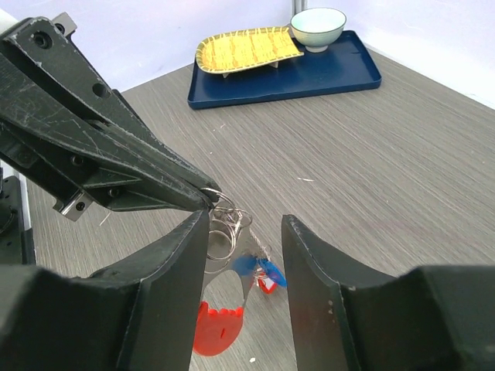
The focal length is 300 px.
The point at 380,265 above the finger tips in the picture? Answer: no
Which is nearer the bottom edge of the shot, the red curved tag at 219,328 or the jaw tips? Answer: the red curved tag at 219,328
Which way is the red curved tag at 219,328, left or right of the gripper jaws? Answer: left
